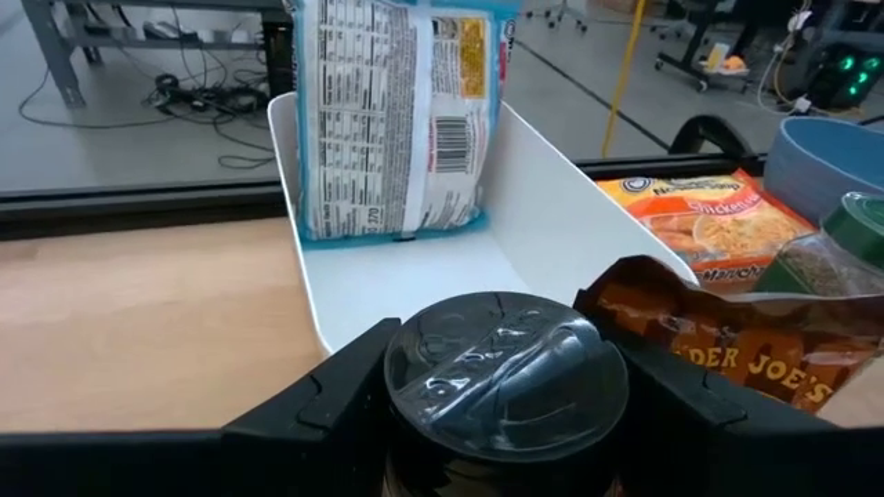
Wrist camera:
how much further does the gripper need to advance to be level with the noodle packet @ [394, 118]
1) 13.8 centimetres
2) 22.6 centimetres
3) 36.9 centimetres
1

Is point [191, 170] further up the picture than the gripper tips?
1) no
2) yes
2

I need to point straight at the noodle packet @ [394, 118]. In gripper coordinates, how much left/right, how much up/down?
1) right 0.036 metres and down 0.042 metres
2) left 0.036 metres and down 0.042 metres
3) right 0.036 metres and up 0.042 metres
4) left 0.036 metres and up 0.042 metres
4

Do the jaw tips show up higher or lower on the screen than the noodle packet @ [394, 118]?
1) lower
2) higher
1

